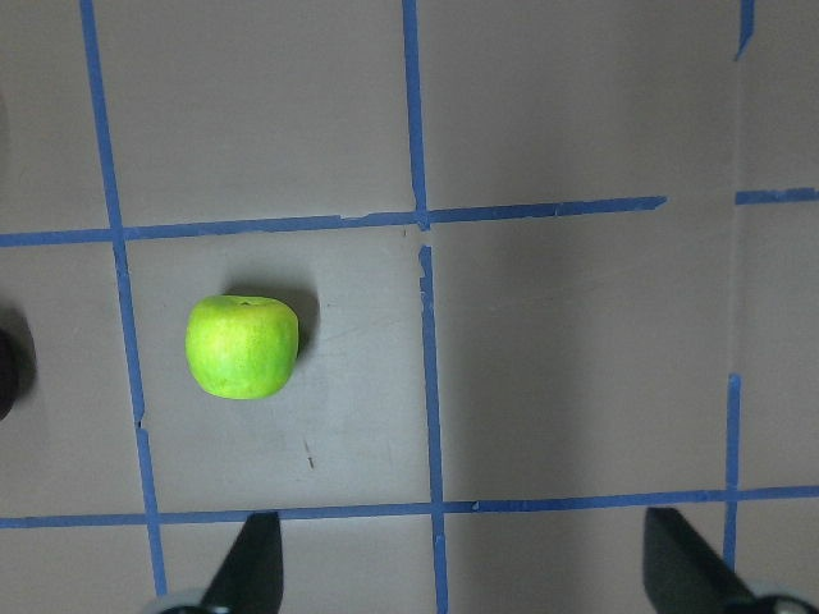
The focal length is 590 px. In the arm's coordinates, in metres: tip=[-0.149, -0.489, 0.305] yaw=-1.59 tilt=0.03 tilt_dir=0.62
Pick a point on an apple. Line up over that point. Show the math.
Apple: pixel (239, 338)
Where the gripper would land: (439, 346)
Error right in the image ~ -0.134 m
Error up in the image ~ 0.019 m
Image right, in the arm's axes = (cos(yaw), sin(yaw)) = (cos(-1.59), sin(-1.59)) = (-0.019, -1.000)
Image up, in the arm's axes = (-sin(yaw), cos(yaw)) = (1.000, -0.019)
Move = error right * image right + error up * image up = -0.134 * (-0.019, -1.000) + 0.019 * (1.000, -0.019) = (0.022, 0.134) m
Goal = tip + move = (-0.149, -0.489) + (0.022, 0.134) = (-0.127, -0.355) m
Distance to move = sqrt(0.022**2 + 0.134**2) = 0.136 m
Lined up before the move (within 0.02 m)? 0.136 >= 0.02, so no
